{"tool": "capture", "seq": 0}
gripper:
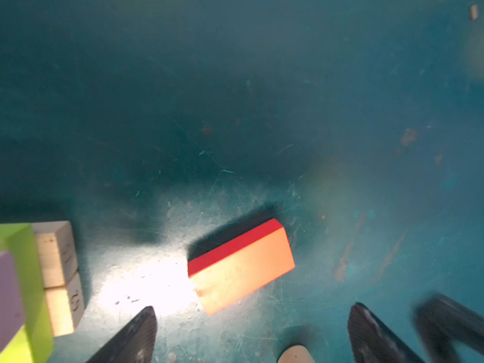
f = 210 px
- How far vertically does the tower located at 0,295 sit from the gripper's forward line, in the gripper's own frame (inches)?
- 0.9 in up.
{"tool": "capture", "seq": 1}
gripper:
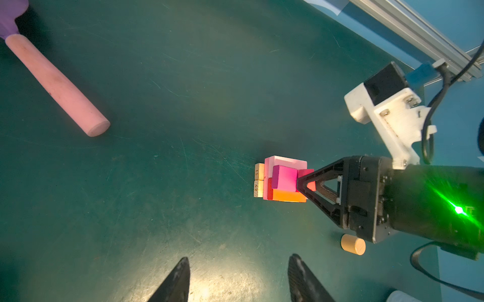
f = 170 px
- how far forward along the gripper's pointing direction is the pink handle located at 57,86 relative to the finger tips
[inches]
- ~4.8 in.
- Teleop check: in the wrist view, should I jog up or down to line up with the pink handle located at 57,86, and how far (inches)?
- 3.0 in up.
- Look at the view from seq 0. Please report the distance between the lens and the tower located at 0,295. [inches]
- ~2.9 in.
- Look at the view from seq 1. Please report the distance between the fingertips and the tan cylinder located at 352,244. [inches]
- ~12.4 in.
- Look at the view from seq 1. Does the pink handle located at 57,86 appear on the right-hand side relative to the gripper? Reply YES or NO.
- NO.
